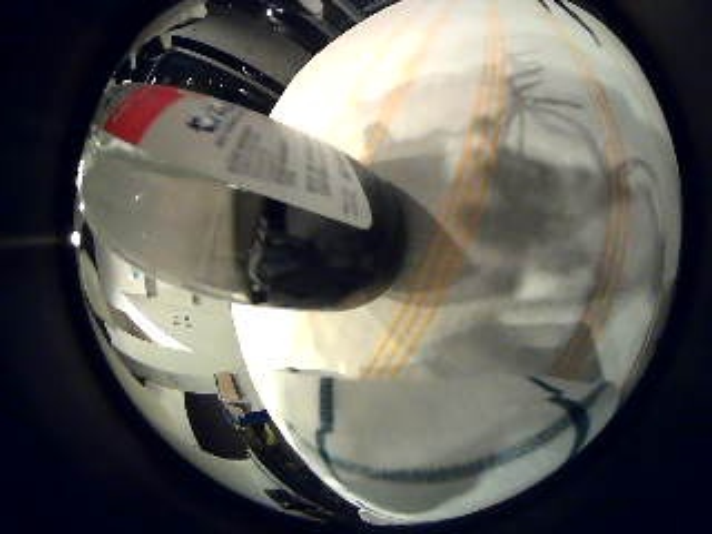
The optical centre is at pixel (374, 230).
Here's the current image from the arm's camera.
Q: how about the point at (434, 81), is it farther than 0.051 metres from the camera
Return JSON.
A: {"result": true}
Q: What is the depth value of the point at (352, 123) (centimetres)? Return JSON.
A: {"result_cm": 14.2}
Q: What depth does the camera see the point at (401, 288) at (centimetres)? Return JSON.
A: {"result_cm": 7.5}
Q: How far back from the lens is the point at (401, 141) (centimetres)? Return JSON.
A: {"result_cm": 9.9}
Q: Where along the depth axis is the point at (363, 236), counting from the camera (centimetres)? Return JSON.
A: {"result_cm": 6.3}
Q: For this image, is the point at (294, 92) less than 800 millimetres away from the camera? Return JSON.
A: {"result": true}
